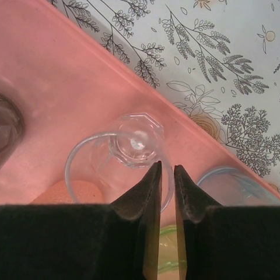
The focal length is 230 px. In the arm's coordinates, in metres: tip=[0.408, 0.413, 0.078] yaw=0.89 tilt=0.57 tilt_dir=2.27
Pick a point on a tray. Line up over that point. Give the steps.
Tray: at (53, 70)
Where the gripper would land: (161, 141)
Offset right in the image ≈ -0.083 m
Offset up in the image ≈ 0.061 m
Image right, in the arm's axes = (cos(yaw), sin(yaw)) = (cos(0.89), sin(0.89)) = (0.629, 0.777)
Image up, in the arm's axes = (-sin(yaw), cos(yaw)) = (-0.777, 0.629)
Move = offset right · image right + offset up · image up = -0.083 · (0.629, 0.777) + 0.061 · (-0.777, 0.629) = (-0.100, -0.026) m
Target = tip + move = (0.408, 0.413) + (-0.100, -0.026) = (0.308, 0.387) m
Length of the move = √((-0.100)² + (-0.026)²) = 0.103 m
Already lined up (within 0.02 m)? 0.103 ≥ 0.02, so no
